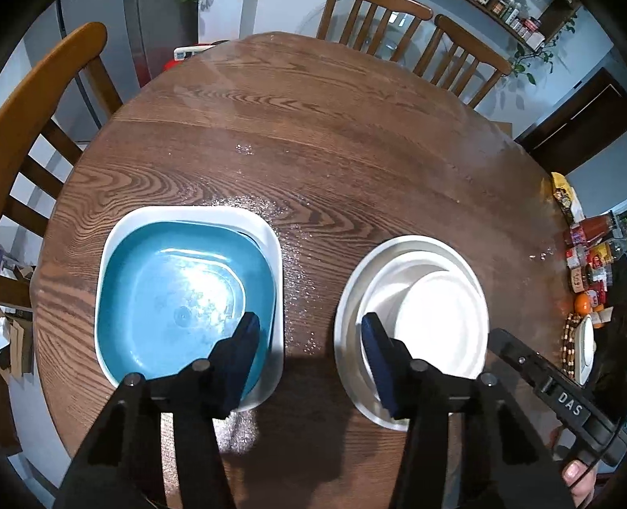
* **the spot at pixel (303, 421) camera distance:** 16cm.
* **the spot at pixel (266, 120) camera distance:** 24cm.
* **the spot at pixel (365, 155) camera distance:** 26cm.
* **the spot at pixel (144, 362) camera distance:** 14cm.
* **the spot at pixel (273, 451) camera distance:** 15cm.
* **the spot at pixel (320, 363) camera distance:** 18cm.
